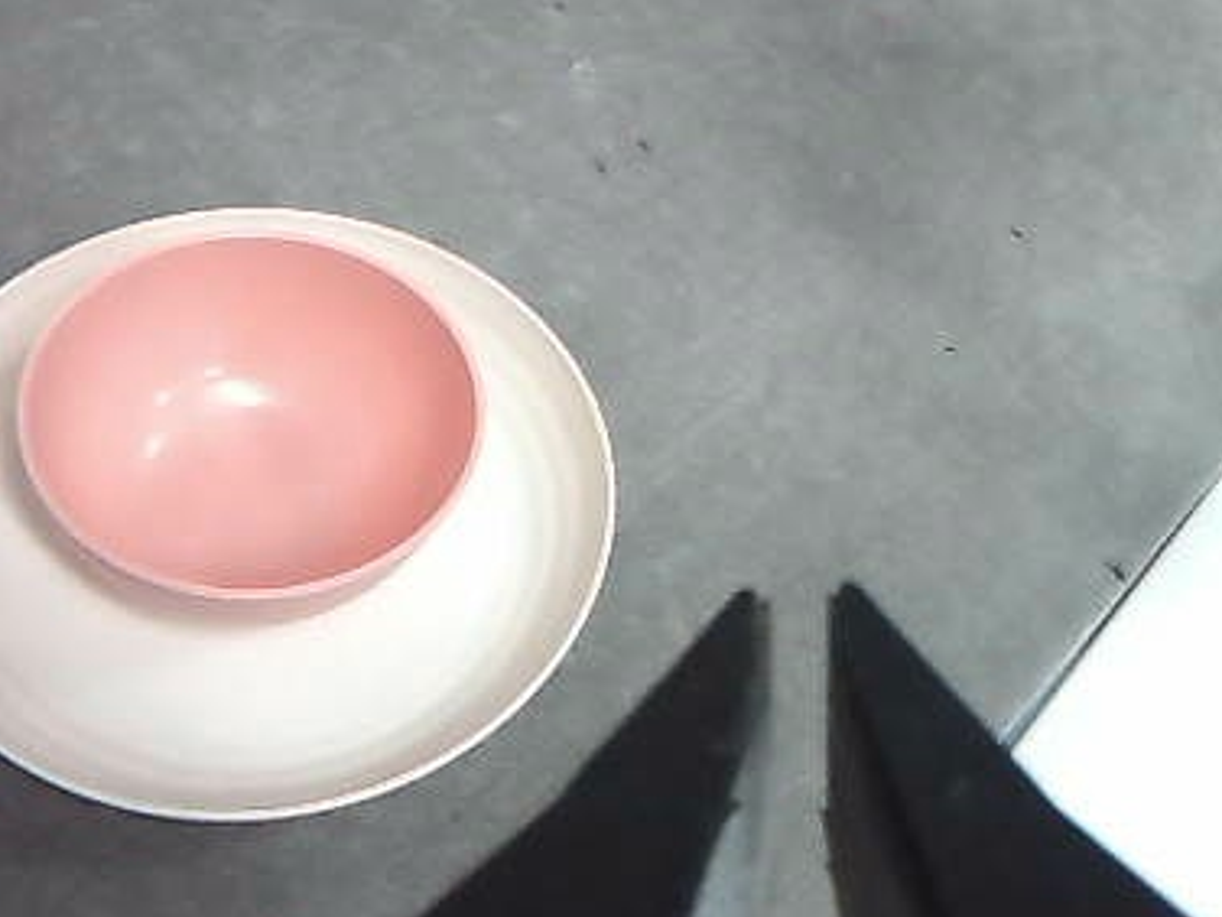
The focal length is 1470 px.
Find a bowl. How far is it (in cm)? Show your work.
Position in the image: (248, 414)
Endpoints: (247, 239), (247, 593)
Size in pixels = 593 − 239 = 354 px
Physical size ≈ 11.1 cm
Distance from the camera = focal length × physical size / size in pixels = 1470 × 11.1 / 354 = 46.1 cm
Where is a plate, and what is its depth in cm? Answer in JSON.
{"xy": [229, 700], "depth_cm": 41.1}
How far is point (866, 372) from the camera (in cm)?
56.5
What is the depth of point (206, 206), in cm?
52.1
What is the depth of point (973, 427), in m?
0.56
